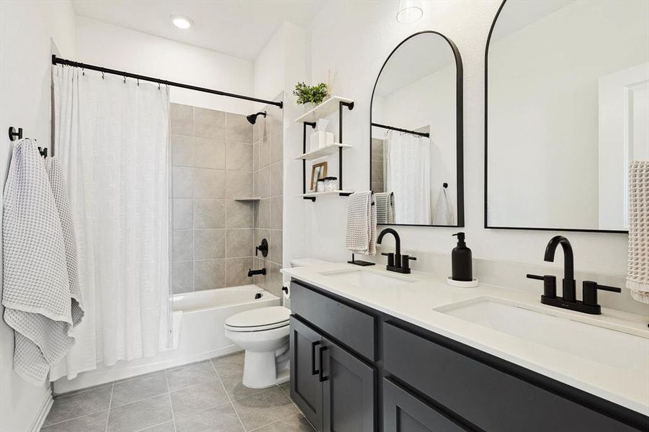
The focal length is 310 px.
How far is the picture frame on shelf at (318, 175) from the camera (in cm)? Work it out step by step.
Edge pixels: (319, 162), (316, 191)
Real size ≈ 23.6 cm
Size in the image = sqrt((319 - 316)^2 + (191 - 162)^2) = 29 px
Depth = focal length * real size / size in the image = 310 * 23.6 / 29 = 252.3 cm
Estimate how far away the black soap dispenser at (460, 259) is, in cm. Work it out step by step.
Edge pixels: (462, 232), (462, 281)
Real size ≈ 20.4 cm
Size in the image = 281 - 232 = 49 px
Depth = focal length * real size / size in the image = 310 * 20.4 / 49 = 129.1 cm
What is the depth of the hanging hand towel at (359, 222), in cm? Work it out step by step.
Edge pixels: (362, 191), (360, 254)
Real size ≈ 36.9 cm
Size in the image = sqrt((362 - 360)^2 + (254 - 191)^2) = 63 px
Depth = focal length * real size / size in the image = 310 * 36.9 / 63 = 181.6 cm
